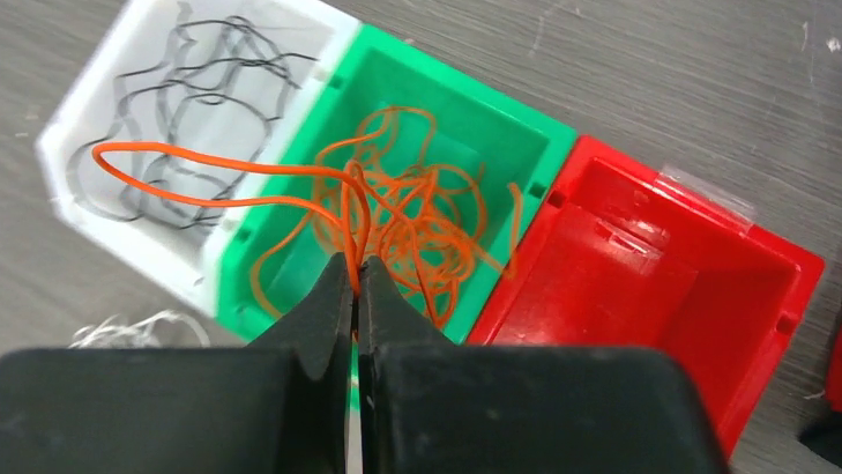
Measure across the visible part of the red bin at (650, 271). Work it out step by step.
Actual size ≈ 12.0 cm
Edge pixels: (524, 237), (775, 368)
Apparent size = √((775 − 524)² + (368 − 237)²) = 283 px
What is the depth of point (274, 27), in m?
0.28
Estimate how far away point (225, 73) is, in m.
0.34
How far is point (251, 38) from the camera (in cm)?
30.7
